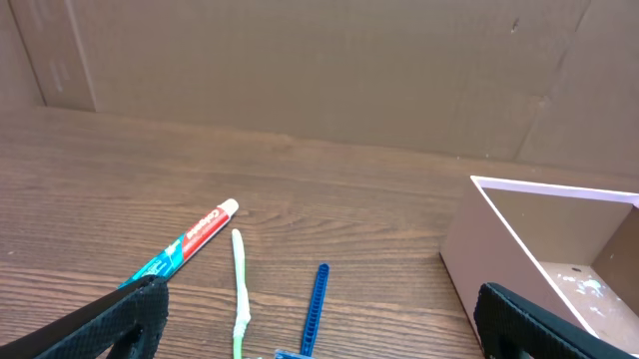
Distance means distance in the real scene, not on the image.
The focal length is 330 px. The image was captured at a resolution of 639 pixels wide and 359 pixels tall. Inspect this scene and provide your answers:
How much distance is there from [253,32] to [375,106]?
0.243 m

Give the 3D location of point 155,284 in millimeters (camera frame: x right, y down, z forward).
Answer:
(-46, 29, 89)

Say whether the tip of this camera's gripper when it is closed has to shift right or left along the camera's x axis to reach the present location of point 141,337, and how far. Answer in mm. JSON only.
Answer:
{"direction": "left", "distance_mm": 46}

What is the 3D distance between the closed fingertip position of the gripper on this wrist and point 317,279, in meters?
0.224

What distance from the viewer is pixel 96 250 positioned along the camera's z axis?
32.0cm

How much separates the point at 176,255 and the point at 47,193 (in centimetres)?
22.0

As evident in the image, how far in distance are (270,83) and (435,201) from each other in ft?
1.121

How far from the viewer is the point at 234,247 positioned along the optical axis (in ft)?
1.100

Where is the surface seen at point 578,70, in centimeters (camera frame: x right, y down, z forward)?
(43.4, -18.6, 53.8)

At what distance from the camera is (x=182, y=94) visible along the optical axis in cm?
58.8

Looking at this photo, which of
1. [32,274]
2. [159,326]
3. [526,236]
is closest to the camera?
[159,326]

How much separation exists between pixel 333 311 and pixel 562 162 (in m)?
0.589

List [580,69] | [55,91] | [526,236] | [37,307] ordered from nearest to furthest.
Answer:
1. [37,307]
2. [526,236]
3. [580,69]
4. [55,91]

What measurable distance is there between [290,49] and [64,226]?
0.401m

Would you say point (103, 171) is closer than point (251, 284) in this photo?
No

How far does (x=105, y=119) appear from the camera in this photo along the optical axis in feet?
1.949

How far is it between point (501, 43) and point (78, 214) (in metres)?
0.645

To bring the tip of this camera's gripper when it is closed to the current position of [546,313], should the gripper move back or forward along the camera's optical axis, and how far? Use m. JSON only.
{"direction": "back", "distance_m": 0.024}

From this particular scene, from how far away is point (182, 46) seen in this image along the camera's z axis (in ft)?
1.791

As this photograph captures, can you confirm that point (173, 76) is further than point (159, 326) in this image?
Yes

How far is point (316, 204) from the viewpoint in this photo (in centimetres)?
43.3

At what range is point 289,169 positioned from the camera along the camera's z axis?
0.506m

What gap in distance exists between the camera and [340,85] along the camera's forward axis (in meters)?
0.567

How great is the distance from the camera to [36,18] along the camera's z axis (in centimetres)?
53.7

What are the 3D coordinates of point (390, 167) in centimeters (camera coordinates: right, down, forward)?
(11.9, -2.3, 55.2)

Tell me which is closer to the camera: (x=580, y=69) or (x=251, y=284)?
(x=251, y=284)

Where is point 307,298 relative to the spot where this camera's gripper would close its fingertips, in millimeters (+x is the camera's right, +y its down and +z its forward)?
(-11, 75, 203)
